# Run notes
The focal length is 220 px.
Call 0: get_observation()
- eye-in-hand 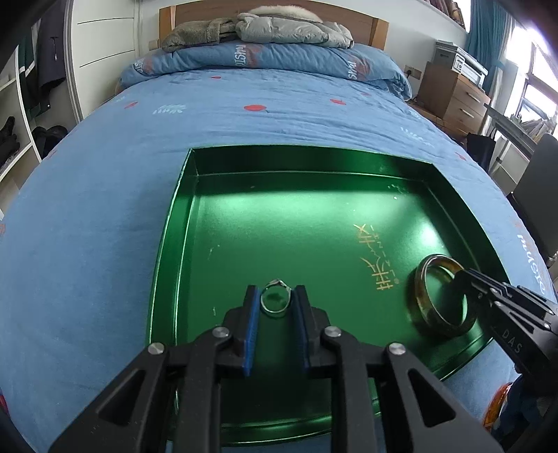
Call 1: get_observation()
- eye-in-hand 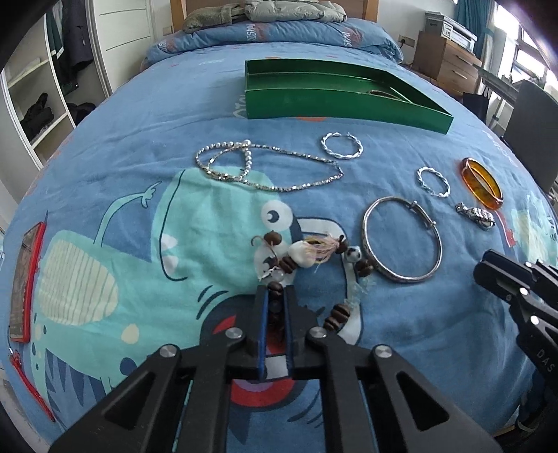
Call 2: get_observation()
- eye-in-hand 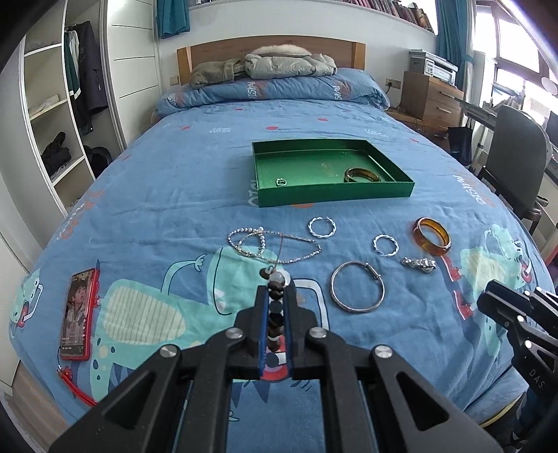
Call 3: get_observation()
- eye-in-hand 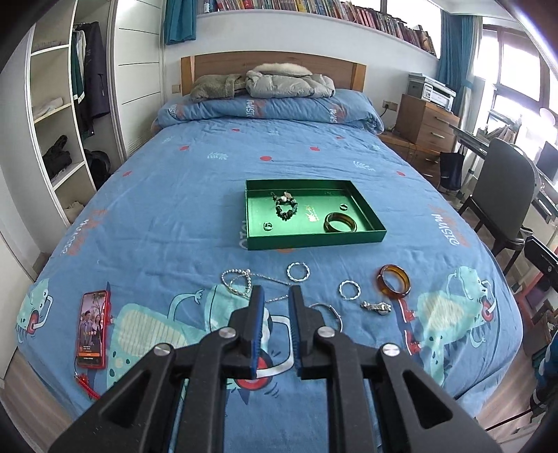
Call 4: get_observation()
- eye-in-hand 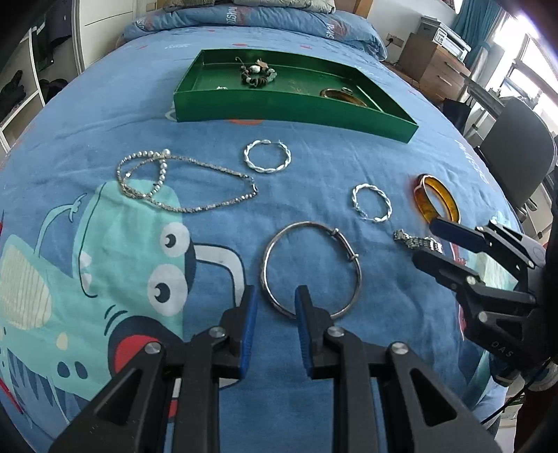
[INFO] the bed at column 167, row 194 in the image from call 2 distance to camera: 38 centimeters
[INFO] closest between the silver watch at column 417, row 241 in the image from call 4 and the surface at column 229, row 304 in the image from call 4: the surface at column 229, row 304 in the image from call 4
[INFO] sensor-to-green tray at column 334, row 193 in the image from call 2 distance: 34 centimeters
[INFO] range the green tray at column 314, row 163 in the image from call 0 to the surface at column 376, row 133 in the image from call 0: 23 centimeters
